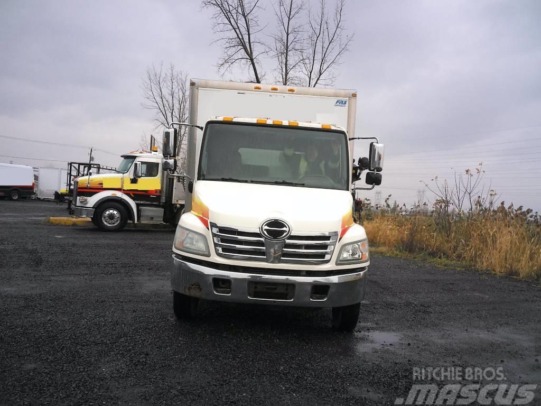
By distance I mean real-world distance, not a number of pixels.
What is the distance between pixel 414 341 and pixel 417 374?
100 cm

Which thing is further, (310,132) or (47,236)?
(47,236)

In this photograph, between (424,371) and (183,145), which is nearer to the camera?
(424,371)

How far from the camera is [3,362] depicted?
3.64 m

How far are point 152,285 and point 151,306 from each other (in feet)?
4.34

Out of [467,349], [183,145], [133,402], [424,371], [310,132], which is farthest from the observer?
[183,145]

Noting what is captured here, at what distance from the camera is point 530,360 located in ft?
14.3

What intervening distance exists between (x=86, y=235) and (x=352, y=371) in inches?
458

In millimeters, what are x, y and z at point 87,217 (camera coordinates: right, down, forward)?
(-5864, 448, 15102)

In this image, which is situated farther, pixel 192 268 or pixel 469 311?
pixel 469 311

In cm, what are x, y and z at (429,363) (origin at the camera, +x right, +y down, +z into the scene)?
(140, 141, 414)

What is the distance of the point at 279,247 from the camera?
4438 mm

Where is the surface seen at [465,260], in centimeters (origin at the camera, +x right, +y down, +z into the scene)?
(446, 132, 1077)

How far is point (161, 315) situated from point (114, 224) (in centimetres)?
1066

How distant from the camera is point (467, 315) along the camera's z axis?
6043 mm

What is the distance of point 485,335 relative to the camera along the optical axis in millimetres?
5152

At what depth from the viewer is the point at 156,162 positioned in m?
15.4

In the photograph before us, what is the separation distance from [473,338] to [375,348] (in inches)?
50.1

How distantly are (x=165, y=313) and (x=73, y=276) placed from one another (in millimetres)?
2748

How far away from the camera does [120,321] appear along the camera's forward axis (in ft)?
16.3

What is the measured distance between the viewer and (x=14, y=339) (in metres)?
4.19

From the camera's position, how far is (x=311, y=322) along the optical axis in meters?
5.38

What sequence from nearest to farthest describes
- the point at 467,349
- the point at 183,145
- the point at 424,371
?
the point at 424,371
the point at 467,349
the point at 183,145
